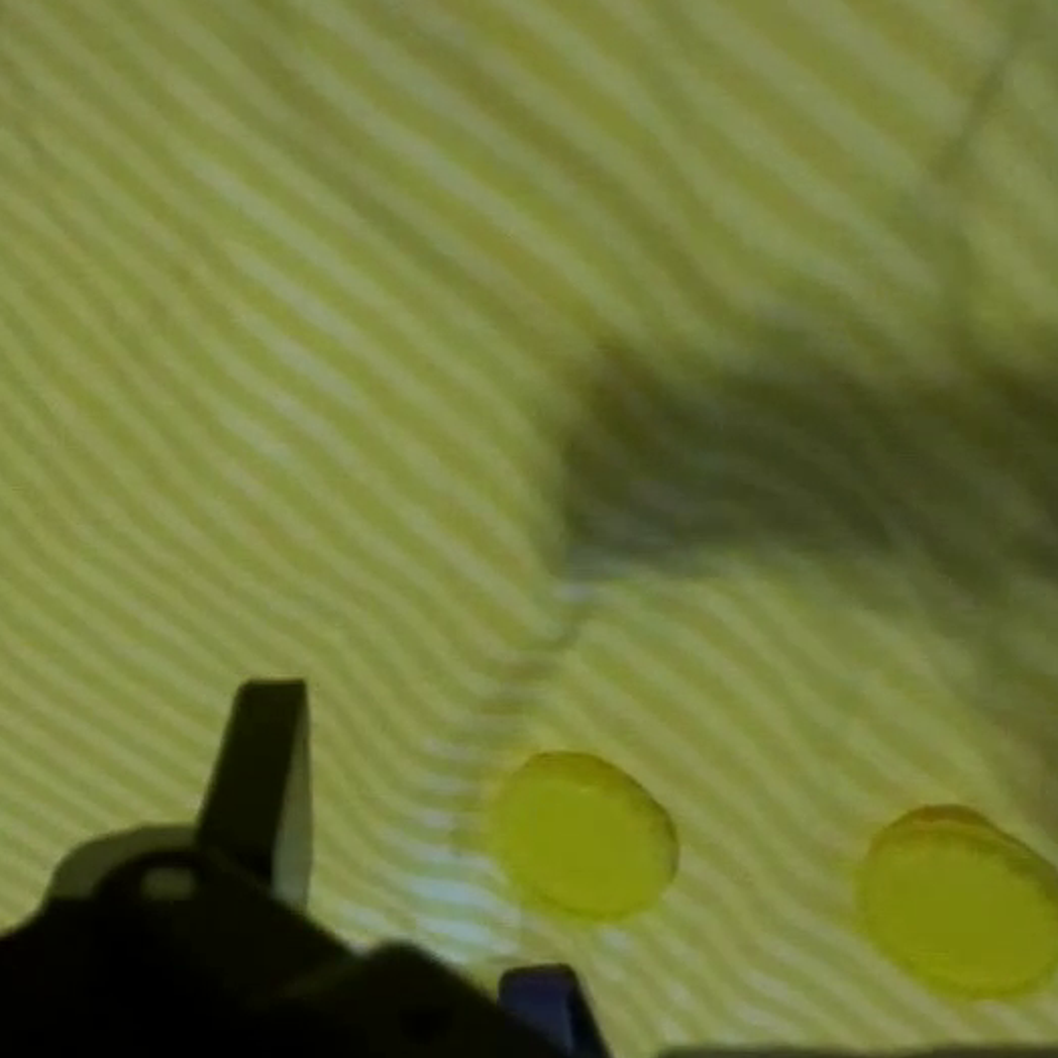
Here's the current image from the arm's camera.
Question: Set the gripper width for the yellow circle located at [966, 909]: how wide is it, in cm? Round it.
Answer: 3 cm

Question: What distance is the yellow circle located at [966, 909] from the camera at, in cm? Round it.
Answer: 23 cm

